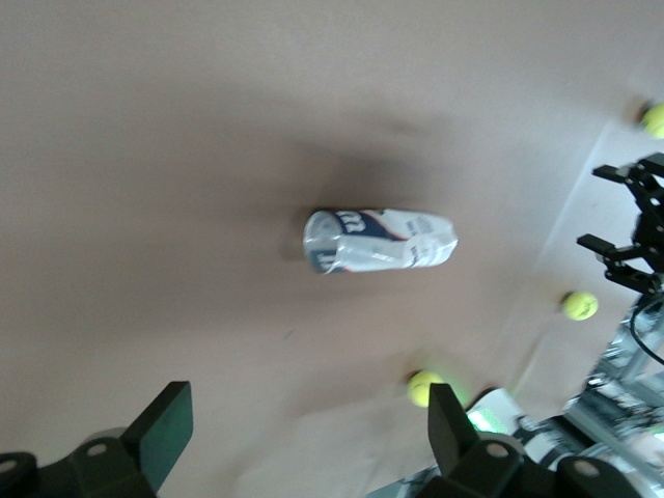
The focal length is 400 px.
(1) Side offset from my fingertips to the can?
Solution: right by 6.6 centimetres
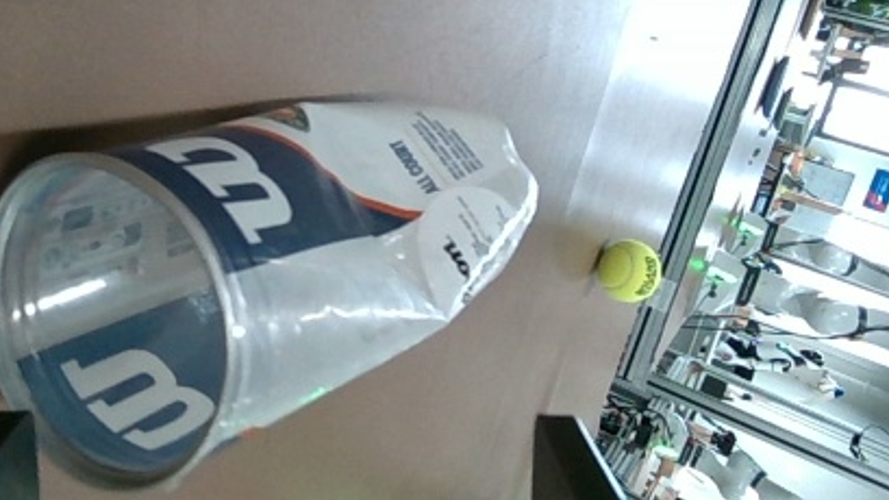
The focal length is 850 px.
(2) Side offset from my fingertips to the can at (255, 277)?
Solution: left by 0.8 centimetres
